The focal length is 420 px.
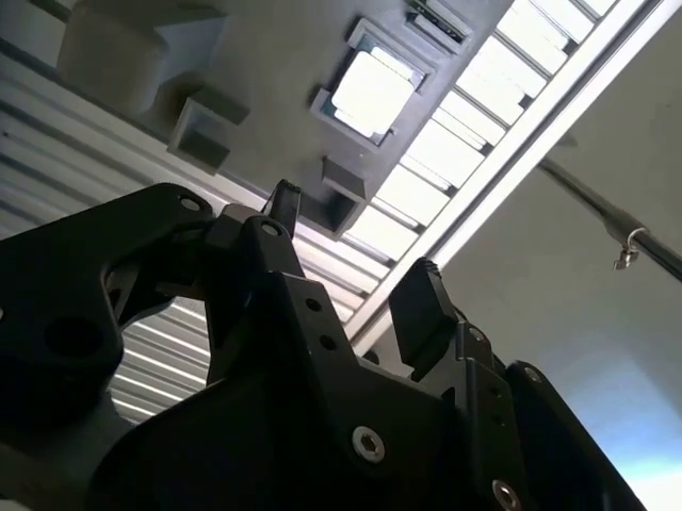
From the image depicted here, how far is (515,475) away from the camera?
0.234ft

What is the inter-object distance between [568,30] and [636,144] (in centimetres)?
113.8

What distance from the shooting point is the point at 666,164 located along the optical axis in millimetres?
1199

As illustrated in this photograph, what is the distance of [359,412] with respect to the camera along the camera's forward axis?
6.8 cm

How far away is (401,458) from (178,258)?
0.065 metres

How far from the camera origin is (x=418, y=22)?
0.786ft

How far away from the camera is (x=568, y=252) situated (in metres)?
1.356

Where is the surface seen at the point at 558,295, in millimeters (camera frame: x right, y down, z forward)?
(759, 141, 1453)

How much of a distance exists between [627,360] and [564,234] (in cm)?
71.8

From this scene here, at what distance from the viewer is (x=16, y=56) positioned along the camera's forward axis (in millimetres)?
272

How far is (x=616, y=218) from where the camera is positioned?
1.541ft

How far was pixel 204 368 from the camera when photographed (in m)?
0.427

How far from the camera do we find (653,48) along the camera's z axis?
1.032 meters

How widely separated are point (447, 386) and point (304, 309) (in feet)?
0.126

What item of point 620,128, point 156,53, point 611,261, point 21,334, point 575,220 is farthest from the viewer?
point 611,261

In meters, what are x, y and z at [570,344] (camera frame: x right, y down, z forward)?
(0.874, 0.340, 1.586)

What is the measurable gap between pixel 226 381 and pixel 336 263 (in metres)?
0.289

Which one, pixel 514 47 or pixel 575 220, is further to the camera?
pixel 575 220

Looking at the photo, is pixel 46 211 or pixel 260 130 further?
pixel 46 211

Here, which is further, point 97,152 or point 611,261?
point 611,261

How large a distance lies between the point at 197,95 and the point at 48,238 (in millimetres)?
211

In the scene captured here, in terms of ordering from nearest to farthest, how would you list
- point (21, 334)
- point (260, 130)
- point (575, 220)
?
point (21, 334) → point (260, 130) → point (575, 220)

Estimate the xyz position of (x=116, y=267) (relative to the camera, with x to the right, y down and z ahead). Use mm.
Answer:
(-42, 2, 78)
